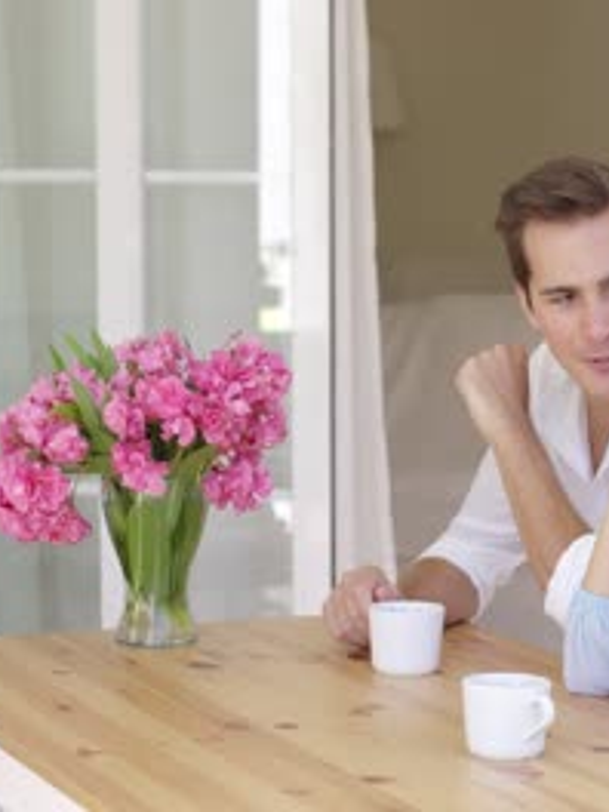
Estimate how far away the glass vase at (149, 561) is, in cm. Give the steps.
Edge pixels: (173, 477), (187, 642)
Physical span ≈ 17.4 cm
Apparent span = √((187 − 173)² + (642 − 477)²) = 166 px
Focal length ≈ 2710 px
Distance from the camera = focal length × physical span ÷ apparent span = 2710 × 17.4 ÷ 166 = 284.1 cm
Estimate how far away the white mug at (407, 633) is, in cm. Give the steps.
Edge pixels: (368, 637), (442, 637)
Physical span ≈ 7.3 cm
Apparent span = 442 − 368 = 74 px
Distance from the camera = focal length × physical span ÷ apparent span = 2710 × 7.3 ÷ 74 = 267.3 cm
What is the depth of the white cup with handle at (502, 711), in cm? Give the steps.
Edge pixels: (462, 715), (555, 715)
Physical span ≈ 7.5 cm
Apparent span = 555 − 462 = 93 px
Distance from the camera = focal length × physical span ÷ apparent span = 2710 × 7.5 ÷ 93 = 218.5 cm
